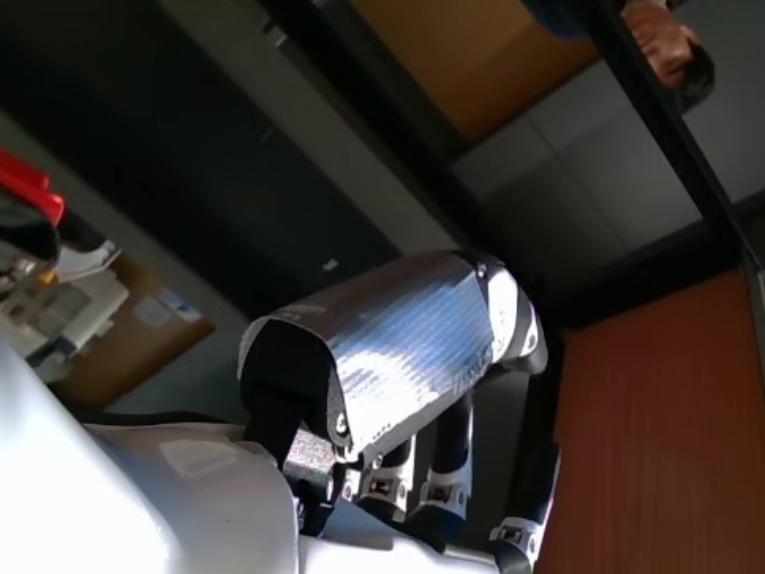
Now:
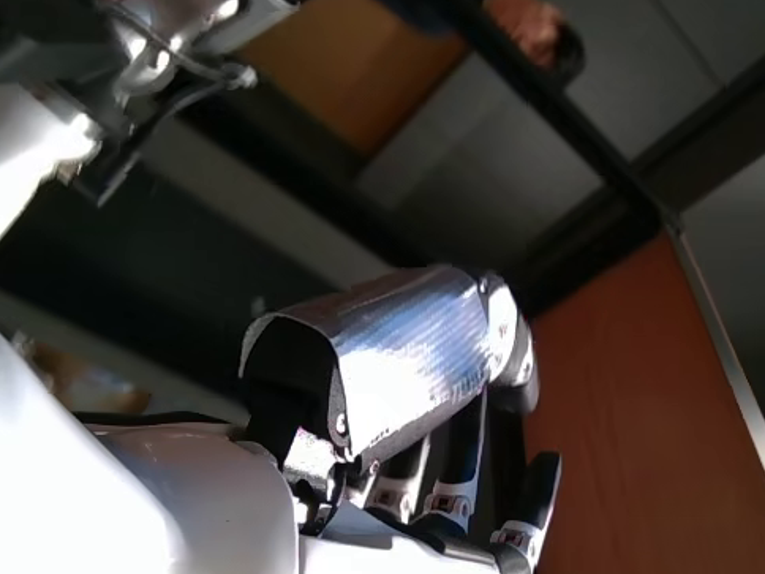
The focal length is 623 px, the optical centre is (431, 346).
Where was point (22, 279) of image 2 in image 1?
[125, 188]
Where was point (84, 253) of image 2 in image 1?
[185, 177]
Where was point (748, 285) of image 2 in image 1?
out of view
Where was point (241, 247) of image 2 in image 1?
[329, 204]
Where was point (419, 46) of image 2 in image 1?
[546, 46]
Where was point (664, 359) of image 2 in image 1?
[710, 388]
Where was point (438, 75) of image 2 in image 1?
[558, 78]
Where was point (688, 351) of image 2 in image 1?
[736, 385]
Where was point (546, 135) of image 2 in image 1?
[651, 160]
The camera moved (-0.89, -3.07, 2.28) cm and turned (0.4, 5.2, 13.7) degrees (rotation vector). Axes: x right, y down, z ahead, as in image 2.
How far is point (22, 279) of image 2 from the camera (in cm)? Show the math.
Match in image 1: (125, 188)
Lens distortion: small
Without the rotation = (125, 188) rotated by (-0.4, -5.2, -13.7) degrees = (22, 272)
Shift in y = 272 − 279 = -7 px, too small to triangulate
Depth by eye ≈ 261.2 cm
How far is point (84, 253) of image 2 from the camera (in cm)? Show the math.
Match in image 1: (185, 177)
Lens distortion: small
Without the rotation = (185, 177) rotated by (-0.4, -5.2, -13.7) degrees = (83, 247)
Shift in y = 247 − 253 = -6 px, too small to triangulate
Depth by eye ≈ 254.3 cm
